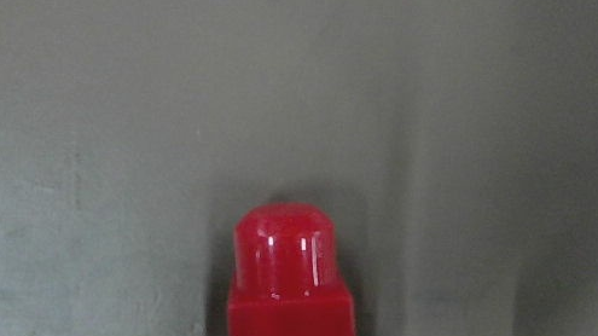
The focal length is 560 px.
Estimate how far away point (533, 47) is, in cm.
15.9
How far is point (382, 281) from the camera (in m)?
0.169
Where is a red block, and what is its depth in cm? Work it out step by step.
Pixel: (292, 325)
Opposite edges: (228, 326), (352, 317)
Size in pixels = sqrt((352 - 228)**2 + (326 - 317)**2) = 124 px
Real size ~ 3.1 cm
Distance from the camera = focal length * real size / size in pixels = 560 * 3.1 / 124 = 14.0 cm
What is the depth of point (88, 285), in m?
0.167
